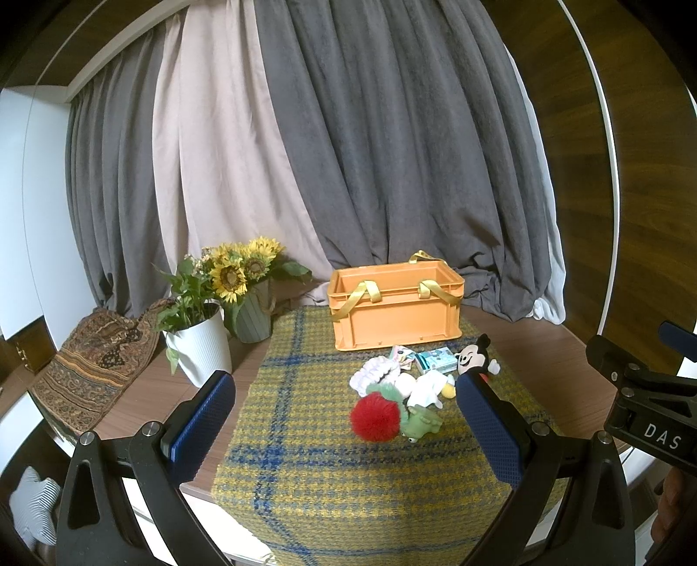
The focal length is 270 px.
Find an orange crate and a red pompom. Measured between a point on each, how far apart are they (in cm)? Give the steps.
Orange crate: pixel (394, 311), depth: about 55.9 cm
Red pompom: pixel (376, 417), depth: about 34.3 cm
Difference in the image plane: about 14.8 cm
Depth difference = 55.9 - 34.3 = 21.6 cm
Total distance = sqrt(difference in the image plane^2 + depth difference^2) = sqrt(14.8^2 + 21.6^2) = 26.2 cm
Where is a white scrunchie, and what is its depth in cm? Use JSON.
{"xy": [375, 372], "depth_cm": 43.9}
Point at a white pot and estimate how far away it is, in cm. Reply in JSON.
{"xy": [203, 344], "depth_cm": 47.4}
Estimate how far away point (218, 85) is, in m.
0.559
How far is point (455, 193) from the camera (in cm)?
61.7
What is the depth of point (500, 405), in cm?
7.7
